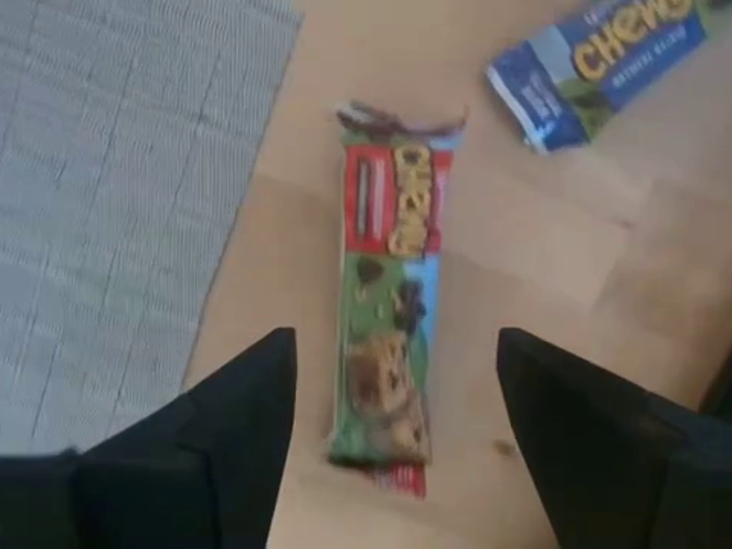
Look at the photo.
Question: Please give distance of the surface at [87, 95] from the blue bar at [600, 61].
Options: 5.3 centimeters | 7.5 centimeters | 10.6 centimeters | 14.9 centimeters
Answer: 14.9 centimeters

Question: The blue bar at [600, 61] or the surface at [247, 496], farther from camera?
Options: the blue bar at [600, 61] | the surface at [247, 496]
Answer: the blue bar at [600, 61]

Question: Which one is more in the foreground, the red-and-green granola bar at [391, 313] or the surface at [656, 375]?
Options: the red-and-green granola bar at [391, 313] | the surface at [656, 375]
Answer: the red-and-green granola bar at [391, 313]

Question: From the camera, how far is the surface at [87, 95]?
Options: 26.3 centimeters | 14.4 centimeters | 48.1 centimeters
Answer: 14.4 centimeters

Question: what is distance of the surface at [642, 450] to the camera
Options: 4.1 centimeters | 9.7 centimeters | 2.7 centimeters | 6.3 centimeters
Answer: 6.3 centimeters

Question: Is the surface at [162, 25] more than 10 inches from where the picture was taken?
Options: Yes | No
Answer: No

